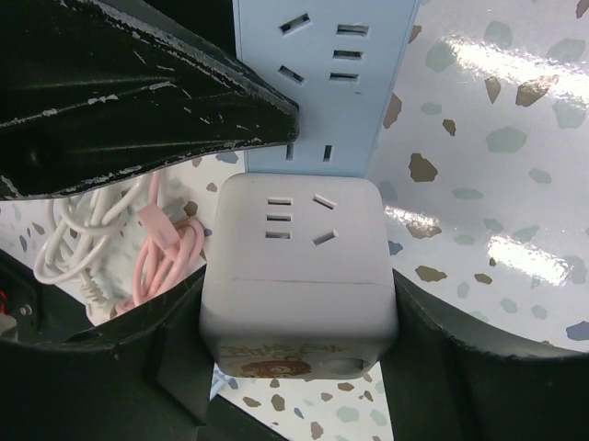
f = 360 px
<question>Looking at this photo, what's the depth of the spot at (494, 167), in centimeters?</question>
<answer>20.4 centimeters.</answer>
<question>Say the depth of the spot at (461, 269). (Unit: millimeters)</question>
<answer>228 millimeters.</answer>
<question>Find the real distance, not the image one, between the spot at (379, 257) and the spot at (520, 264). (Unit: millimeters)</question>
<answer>150 millimeters.</answer>
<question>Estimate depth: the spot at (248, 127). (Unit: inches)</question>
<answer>4.1 inches.</answer>
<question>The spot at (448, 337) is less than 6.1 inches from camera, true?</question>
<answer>Yes.</answer>
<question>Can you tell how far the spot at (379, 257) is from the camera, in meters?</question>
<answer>0.108 meters.</answer>
